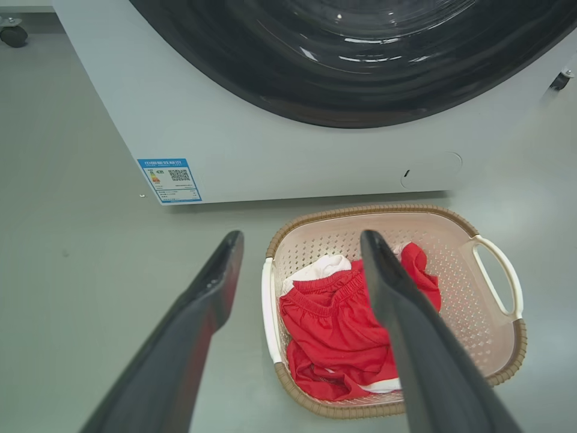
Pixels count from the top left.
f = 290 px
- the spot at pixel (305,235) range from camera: 16.0 in
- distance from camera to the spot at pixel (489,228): 22.9 in
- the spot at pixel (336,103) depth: 13.6 in
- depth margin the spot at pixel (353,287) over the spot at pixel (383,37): 3.9 in
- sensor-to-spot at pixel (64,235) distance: 19.9 in
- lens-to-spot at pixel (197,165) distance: 18.1 in
